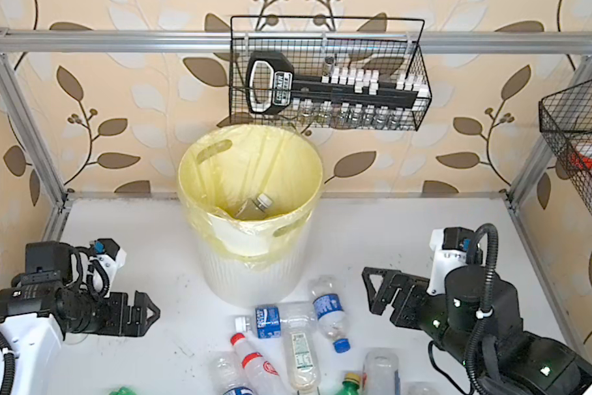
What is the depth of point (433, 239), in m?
0.64
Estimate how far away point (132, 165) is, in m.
1.20
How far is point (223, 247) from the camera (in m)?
0.84
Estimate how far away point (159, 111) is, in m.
1.07
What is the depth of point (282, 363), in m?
0.93
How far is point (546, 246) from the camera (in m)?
1.17
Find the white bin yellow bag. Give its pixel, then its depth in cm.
(250, 194), 106.5 cm
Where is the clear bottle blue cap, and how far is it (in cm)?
(382, 377), 89.4 cm
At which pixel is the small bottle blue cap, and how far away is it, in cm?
(328, 301), 96.5 cm
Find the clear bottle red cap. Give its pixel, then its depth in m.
(272, 394), 0.857 m
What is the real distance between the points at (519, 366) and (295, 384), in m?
0.47
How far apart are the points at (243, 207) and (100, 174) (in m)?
0.41
